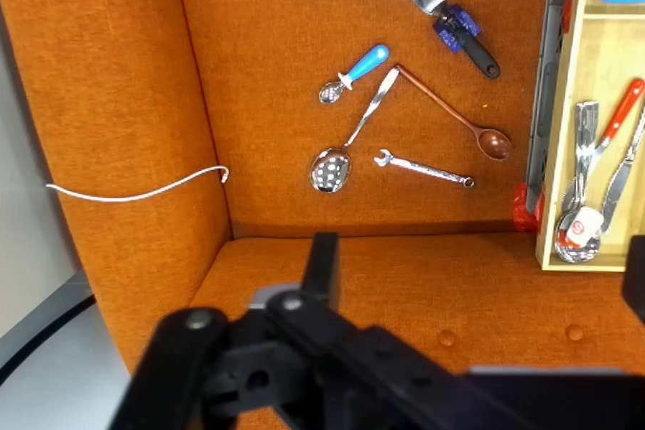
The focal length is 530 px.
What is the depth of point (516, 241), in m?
0.81
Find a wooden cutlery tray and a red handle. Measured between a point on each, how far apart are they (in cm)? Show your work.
Wooden cutlery tray: at (628, 41), depth ≈ 61.9 cm
Red handle: at (635, 89), depth ≈ 62.8 cm
Offset in the image plane ≈ 5.6 cm
Depth offset = 62.8 − 61.9 = 0.9 cm
Total distance = √(offset in the image plane² + depth offset²) = √(5.6² + 0.9²) = 5.7 cm
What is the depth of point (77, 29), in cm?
68.1
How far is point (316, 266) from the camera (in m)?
0.13
